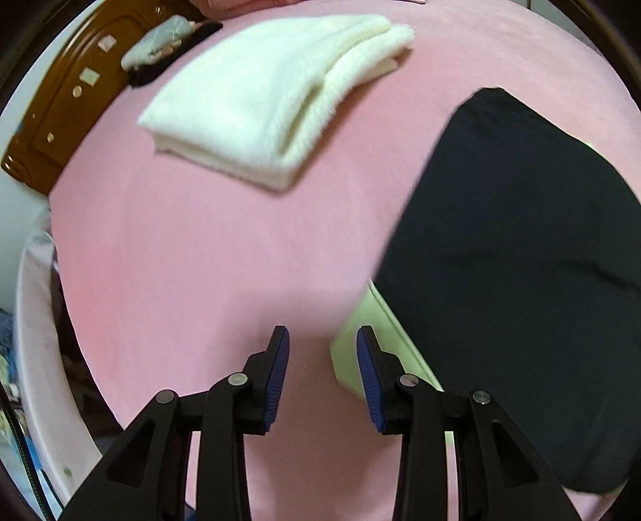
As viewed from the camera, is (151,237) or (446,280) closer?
(446,280)

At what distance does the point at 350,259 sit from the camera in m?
0.163

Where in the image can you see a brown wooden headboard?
(60, 111)

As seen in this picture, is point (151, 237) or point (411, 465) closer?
point (411, 465)

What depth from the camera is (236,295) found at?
17.9cm

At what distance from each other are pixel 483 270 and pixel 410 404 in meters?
0.113

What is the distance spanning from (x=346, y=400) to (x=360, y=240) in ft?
0.345

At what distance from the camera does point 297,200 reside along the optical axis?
0.185 metres

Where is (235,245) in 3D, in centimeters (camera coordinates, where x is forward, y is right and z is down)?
(19.0, -6.7, -2.2)

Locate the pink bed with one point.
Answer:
[193,260]

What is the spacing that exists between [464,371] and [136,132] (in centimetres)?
59.4

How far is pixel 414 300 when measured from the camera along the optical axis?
144 millimetres

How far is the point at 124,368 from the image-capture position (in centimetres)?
19.3

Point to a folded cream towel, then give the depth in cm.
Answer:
(276, 95), 17.4 cm

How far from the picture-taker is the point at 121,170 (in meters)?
0.293

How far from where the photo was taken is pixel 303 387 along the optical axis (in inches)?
5.89

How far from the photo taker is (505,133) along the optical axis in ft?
0.485

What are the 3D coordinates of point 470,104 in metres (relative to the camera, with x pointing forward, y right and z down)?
(0.164, 0.145, -0.161)

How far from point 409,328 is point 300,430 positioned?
0.324ft

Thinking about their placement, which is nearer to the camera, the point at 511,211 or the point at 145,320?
the point at 511,211
